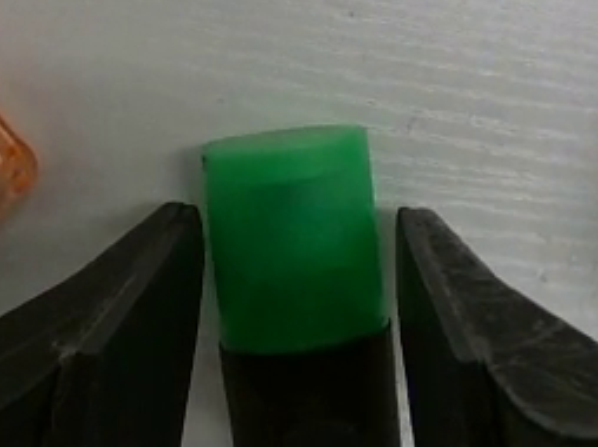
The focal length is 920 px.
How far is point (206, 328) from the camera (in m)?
0.15
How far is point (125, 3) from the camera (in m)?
0.15
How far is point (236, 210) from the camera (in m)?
0.14
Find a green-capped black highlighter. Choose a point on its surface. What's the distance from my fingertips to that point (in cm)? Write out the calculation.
Where the fingertips would meet: pixel (295, 224), depth: about 14.9 cm
Green-capped black highlighter: pixel (290, 252), depth: about 13.6 cm
Ahead = object depth - fingertip depth = 13.6 - 14.9 = -1.3 cm
Right of the fingertips: about 0.0 cm
Down from the fingertips: about 0.3 cm
Total distance = sqrt(ahead^2 + right^2 + down^2) = sqrt((-1.3)^2 + 0.0^2 + 0.3^2) = 1.3 cm
